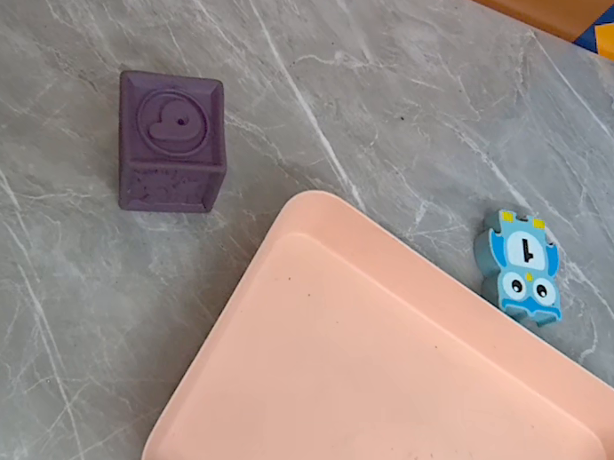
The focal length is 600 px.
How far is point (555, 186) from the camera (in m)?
0.452
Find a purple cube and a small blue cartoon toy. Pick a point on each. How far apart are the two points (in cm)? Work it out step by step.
Purple cube: at (168, 108), depth ~ 32.0 cm
Small blue cartoon toy: at (512, 249), depth ~ 39.6 cm
Offset across the image ~ 22.6 cm
Depth offset = 39.6 - 32.0 = 7.6 cm
Straight-line distance = sqrt(offset across the image**2 + depth offset**2) = sqrt(22.6**2 + 7.6**2) = 23.8 cm
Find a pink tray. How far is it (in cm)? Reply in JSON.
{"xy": [387, 453], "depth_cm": 34.2}
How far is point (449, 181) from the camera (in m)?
0.424
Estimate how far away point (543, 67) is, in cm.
49.3
